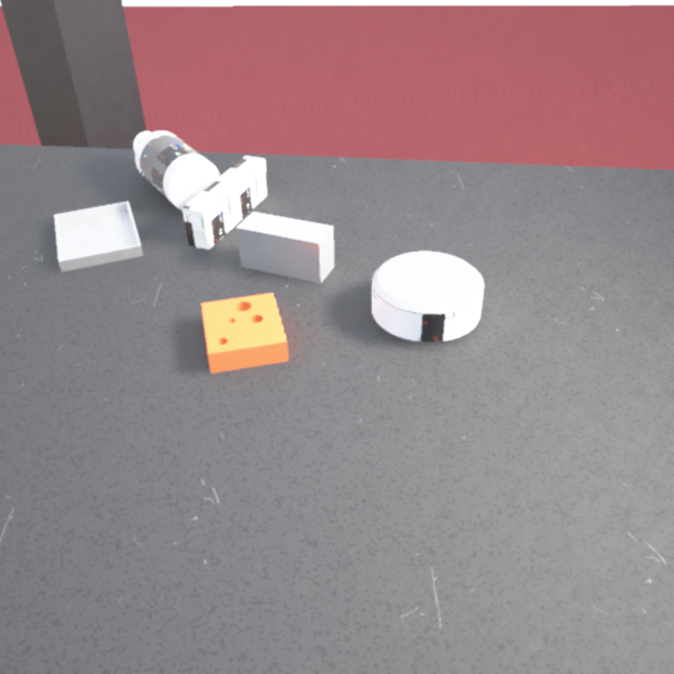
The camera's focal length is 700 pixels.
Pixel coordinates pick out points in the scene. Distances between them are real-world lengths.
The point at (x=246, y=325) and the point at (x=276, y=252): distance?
about 0.10 m
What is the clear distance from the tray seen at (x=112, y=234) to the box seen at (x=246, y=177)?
about 0.04 m
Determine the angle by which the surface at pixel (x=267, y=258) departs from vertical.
about 0°
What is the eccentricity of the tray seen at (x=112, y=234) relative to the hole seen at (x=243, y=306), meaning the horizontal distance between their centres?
about 0.22 m
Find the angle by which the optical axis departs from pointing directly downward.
about 53°
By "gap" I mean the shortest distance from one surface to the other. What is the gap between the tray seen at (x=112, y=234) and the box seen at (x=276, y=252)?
about 0.10 m
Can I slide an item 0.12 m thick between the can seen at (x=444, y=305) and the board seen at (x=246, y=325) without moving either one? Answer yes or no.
no
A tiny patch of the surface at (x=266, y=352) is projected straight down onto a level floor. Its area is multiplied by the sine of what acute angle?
about 0°
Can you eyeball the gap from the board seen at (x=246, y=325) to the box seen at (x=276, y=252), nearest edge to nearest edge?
about 0.05 m
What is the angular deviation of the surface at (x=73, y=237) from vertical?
about 90°
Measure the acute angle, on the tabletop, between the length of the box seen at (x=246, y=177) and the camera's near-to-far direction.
about 23°
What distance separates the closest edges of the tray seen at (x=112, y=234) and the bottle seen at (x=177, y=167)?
about 0.03 m
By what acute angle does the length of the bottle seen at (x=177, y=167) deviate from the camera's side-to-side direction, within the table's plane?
about 56°
